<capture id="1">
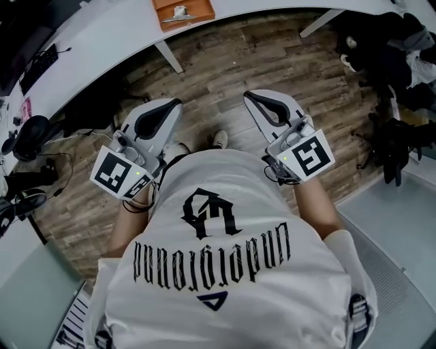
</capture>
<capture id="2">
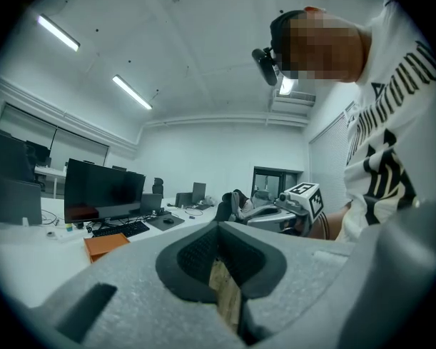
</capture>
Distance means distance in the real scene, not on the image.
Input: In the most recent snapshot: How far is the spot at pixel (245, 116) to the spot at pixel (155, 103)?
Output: About 2.90 meters apart.
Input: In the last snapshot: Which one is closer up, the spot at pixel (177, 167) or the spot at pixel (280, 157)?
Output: It looks like the spot at pixel (280, 157) is nearer.
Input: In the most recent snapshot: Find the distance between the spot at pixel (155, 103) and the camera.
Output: I'd estimate 2.80 meters.
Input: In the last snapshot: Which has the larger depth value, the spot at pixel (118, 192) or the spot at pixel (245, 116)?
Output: The spot at pixel (245, 116) is the farther one.
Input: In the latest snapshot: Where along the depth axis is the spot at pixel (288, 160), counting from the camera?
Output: That's 2.32 meters.
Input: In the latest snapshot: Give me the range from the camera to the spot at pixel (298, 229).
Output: 0.18 meters or so.
